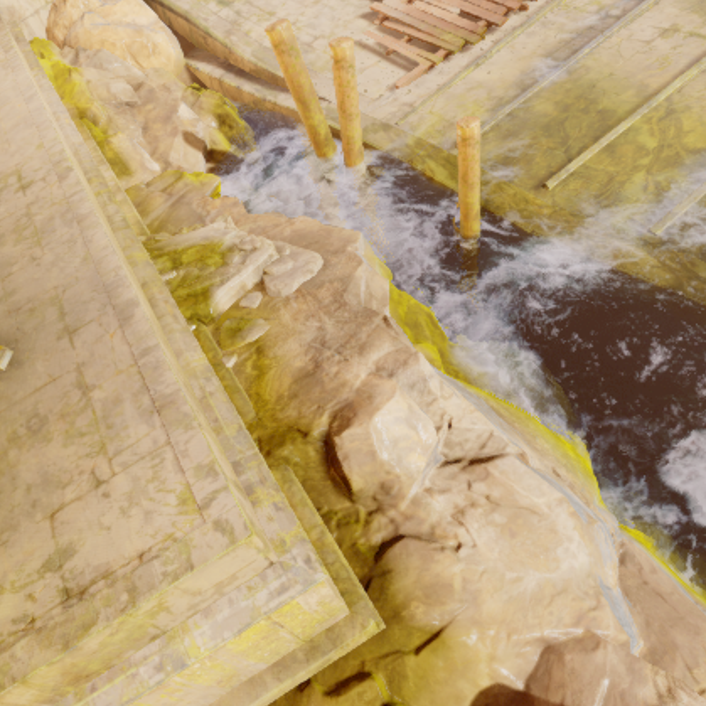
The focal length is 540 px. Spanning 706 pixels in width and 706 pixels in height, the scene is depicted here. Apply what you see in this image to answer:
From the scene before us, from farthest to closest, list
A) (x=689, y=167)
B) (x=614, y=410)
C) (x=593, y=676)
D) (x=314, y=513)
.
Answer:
(x=689, y=167) → (x=614, y=410) → (x=314, y=513) → (x=593, y=676)

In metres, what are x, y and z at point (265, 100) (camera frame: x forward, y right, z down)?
(11.38, -1.83, -5.00)

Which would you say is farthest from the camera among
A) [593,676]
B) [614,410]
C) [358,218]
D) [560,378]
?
[358,218]

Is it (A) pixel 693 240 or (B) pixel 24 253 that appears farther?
(A) pixel 693 240

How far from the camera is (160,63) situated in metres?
12.6

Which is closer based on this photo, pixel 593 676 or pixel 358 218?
pixel 593 676

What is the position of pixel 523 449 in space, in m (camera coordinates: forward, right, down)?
(4.62, 1.41, 0.84)

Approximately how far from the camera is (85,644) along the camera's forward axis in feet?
7.90

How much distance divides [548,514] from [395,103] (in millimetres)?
8282

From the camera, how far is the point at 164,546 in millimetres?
2639

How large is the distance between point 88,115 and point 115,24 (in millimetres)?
3661

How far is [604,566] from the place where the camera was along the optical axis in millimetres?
4005

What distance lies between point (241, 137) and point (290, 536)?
33.4 feet

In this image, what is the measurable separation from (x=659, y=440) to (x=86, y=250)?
6379 millimetres

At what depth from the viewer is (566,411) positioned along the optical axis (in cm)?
637

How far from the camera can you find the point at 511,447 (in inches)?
179

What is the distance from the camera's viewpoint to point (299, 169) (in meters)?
11.4

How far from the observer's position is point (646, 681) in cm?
333

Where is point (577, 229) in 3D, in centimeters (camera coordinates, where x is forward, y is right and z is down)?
(762, 290, -155)

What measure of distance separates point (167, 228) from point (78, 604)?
5924mm

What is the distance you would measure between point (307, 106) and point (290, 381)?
5.95 m

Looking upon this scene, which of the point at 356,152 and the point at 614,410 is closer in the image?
the point at 614,410

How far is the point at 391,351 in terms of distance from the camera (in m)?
5.09
